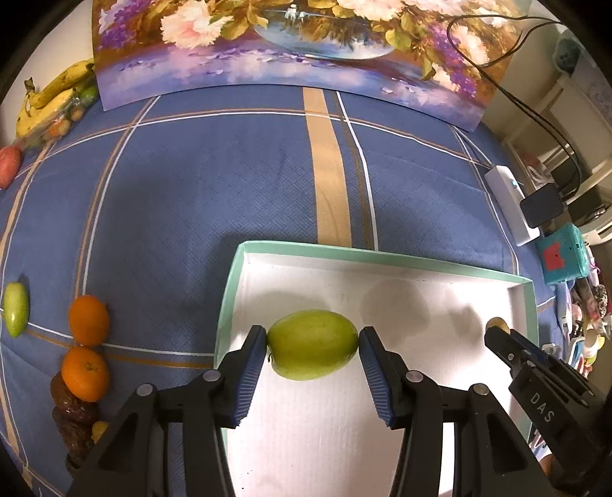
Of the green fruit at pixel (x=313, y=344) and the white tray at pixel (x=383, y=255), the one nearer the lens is the green fruit.
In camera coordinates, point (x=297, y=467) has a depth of 11.4 centimetres.
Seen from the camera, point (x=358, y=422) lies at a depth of 13.1 centimetres.
